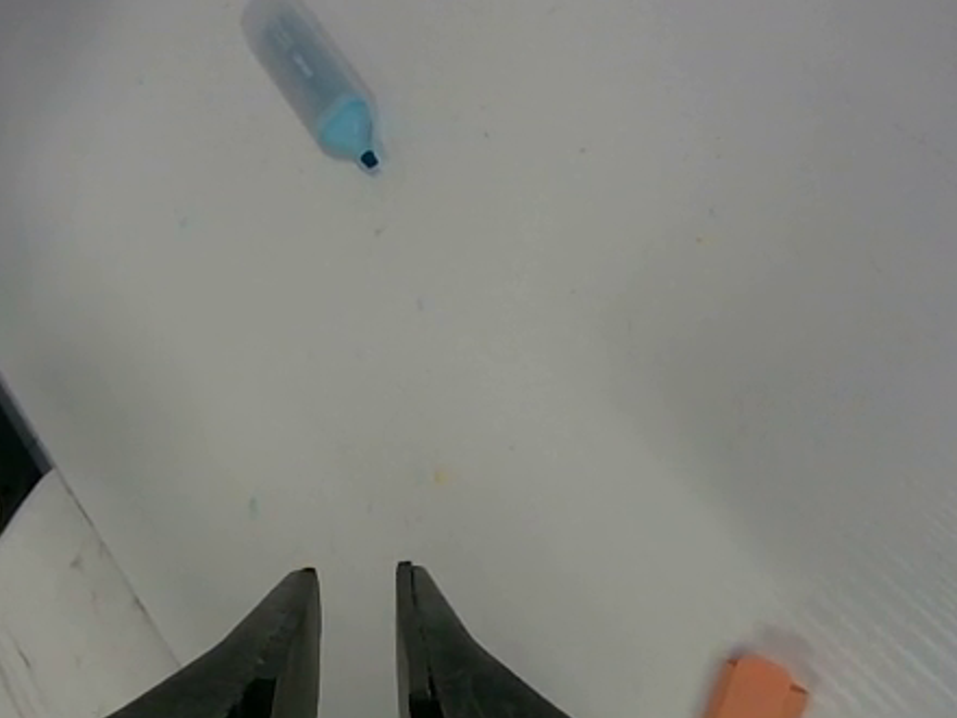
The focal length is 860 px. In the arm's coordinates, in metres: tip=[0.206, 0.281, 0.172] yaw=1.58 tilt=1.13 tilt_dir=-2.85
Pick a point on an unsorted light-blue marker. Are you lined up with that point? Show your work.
Unsorted light-blue marker: at (292, 48)
Where the gripper would land if lowered vertically: (612, 600)
Error right in the image ≈ -0.107 m
Error up in the image ≈ 0.221 m
Image right, in the arm's axes = (cos(yaw), sin(yaw)) = (cos(1.58), sin(1.58)) = (-0.009, 1.000)
Image up, in the arm's axes = (-sin(yaw), cos(yaw)) = (-1.000, -0.009)
Move = error right * image right + error up * image up = -0.107 * (-0.009, 1.000) + 0.221 * (-1.000, -0.009) = (-0.220, -0.109) m
New position = tip + move = (0.206, 0.281) + (-0.220, -0.109) = (-0.014, 0.172) m
Distance to move = sqrt((-0.220)^2 + (-0.109)^2) = 0.246 m
Lined up (within 0.02 m)? 0.246 >= 0.02, so no
